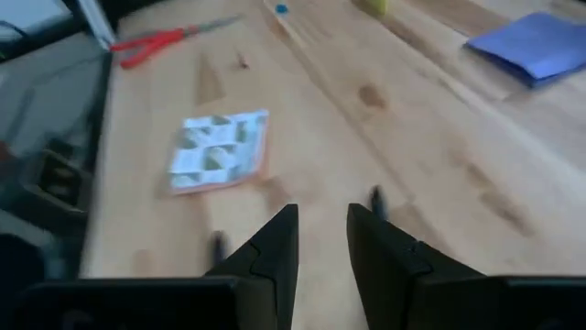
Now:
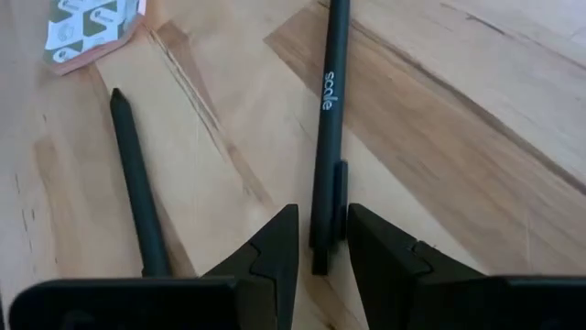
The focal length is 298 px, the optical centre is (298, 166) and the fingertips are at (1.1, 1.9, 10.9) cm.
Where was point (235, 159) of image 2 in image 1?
out of view
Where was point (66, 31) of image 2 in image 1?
[187, 160]
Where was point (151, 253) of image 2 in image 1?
out of view
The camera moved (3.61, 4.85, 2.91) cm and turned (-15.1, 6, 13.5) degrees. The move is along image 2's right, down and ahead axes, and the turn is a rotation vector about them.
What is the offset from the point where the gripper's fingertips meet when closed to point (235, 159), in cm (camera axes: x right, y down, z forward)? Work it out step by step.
Match in image 1: out of view, so can't triangulate
Depth ~ 13.8 cm
Right of the camera = (x - centre x) * depth / focal length = (235 - 298) * 13.8 / 298 = -2.9 cm
Down from the camera = (y - centre y) * depth / focal length = (159 - 166) * 13.8 / 298 = -0.3 cm
Offset = (right, down, depth) - fingertips = (-2.9, -0.3, 13.8) - (1.1, 1.9, 10.9) = (-4.0, -2.2, 2.9) cm
Between the fingers? no
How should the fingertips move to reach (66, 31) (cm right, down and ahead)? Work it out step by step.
Match in image 1: (187, 160)
Lens distortion: small
Without the rotation = (187, 160) rotated by (15.1, -6, -13.5) degrees = (138, 110)
Parallax in y = 110 - 31 = 79 px
Pixels from centre = 110 - 166 = -56 px
Depth = (focal length * move down - pixels from centre * move ahead) / parallax = (298 * 4.85 - (-56) * 2.91) / 79 = (1445.3 - (-162.96)) / 79 = 1608.26 / 79 = 20.4 cm
Right of the camera ~ -16.1 cm
Down from the camera ~ -9.4 cm
Offset = (right, down, depth) - fingertips = (-16.1, -9.4, 20.4) - (1.1, 1.9, 10.9) = (-17.2, -11.3, 9.5) cm
Between the fingers? no
